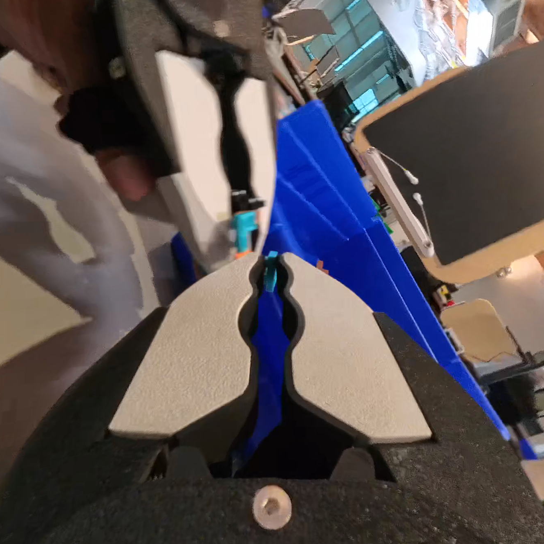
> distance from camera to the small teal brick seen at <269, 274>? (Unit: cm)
13.4
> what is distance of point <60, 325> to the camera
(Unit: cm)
16.8
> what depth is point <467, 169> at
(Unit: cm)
53.3
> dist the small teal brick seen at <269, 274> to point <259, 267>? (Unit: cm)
1.5
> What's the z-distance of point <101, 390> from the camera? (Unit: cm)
7.1
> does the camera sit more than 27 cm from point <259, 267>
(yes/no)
No
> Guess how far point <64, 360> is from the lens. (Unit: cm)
16.1
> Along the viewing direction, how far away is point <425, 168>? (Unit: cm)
55.0
